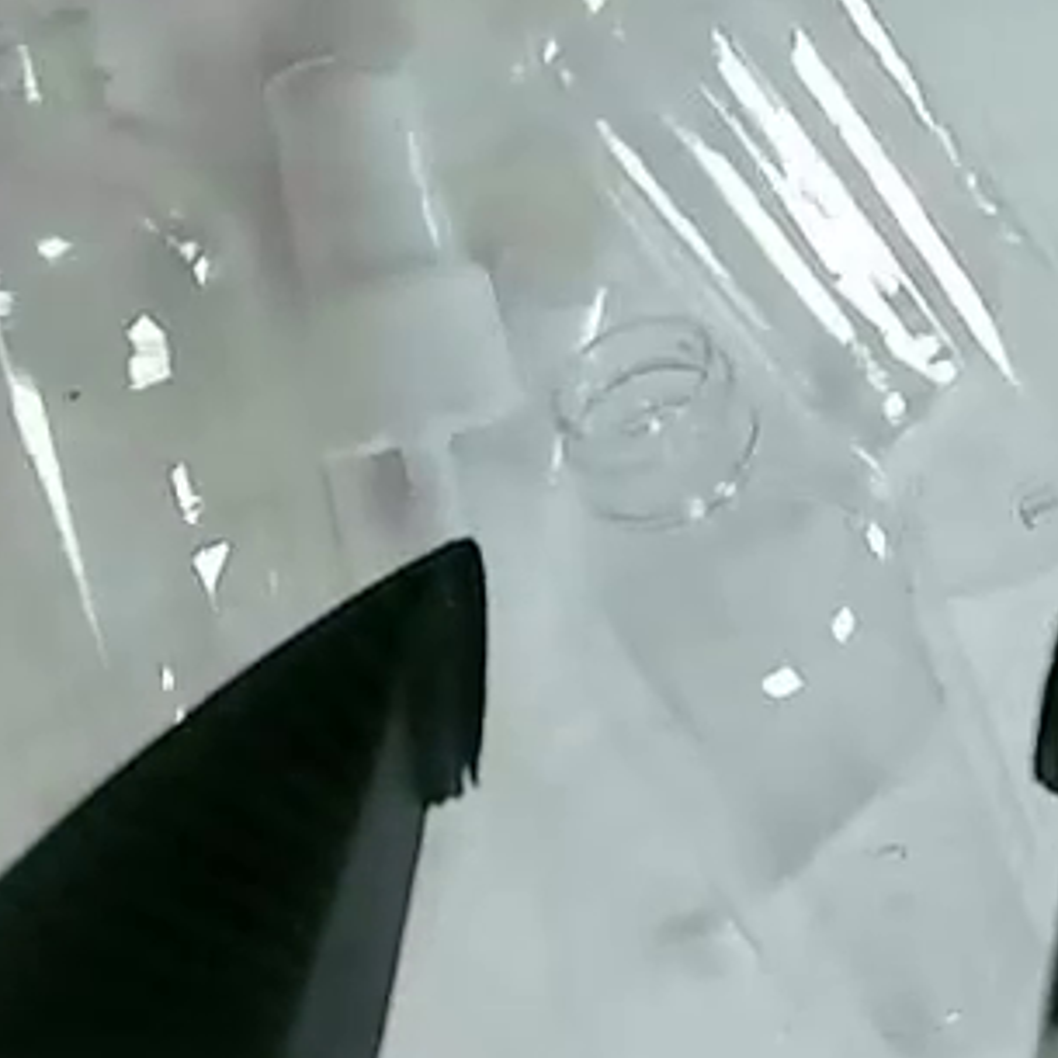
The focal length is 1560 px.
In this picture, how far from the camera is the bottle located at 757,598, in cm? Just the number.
23.6

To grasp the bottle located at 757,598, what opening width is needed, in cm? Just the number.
4.1

